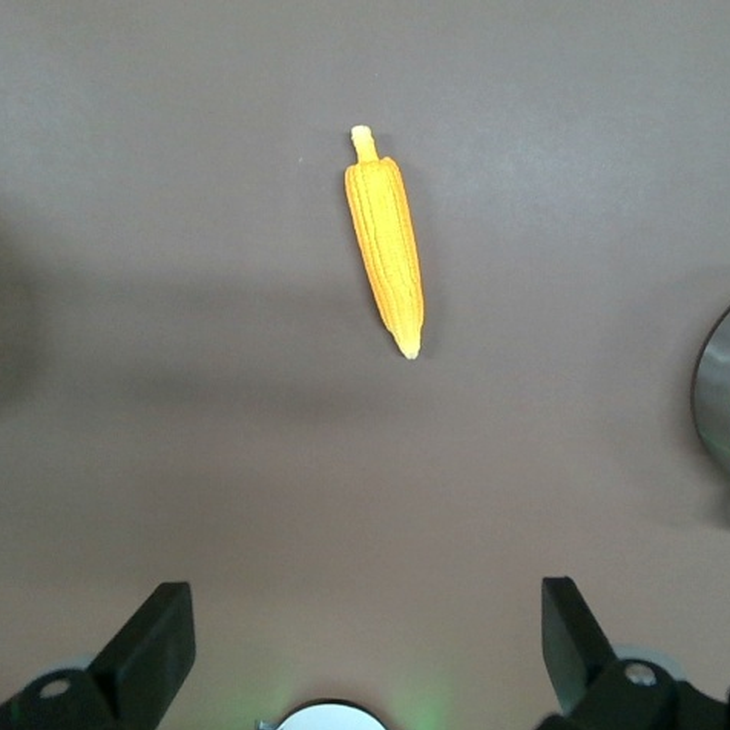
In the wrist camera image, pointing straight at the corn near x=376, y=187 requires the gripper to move up.
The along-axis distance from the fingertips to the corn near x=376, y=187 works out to 36.6cm.
